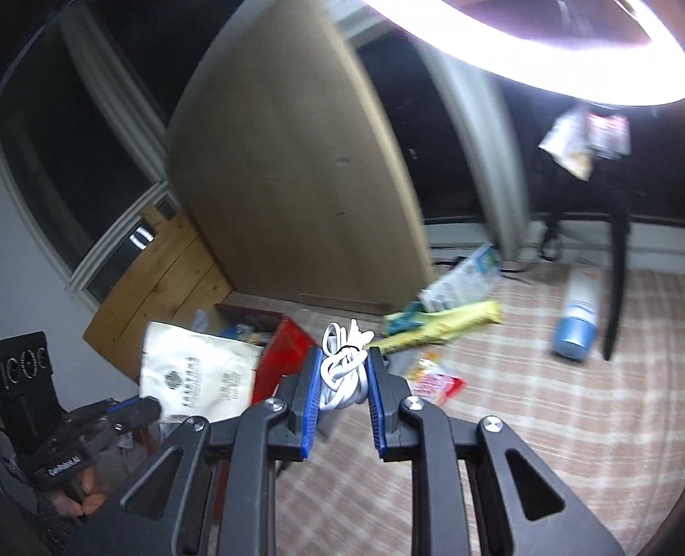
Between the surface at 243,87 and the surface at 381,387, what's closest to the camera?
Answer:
surface at 381,387
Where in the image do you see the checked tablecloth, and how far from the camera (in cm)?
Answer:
534,406, 16.9 cm
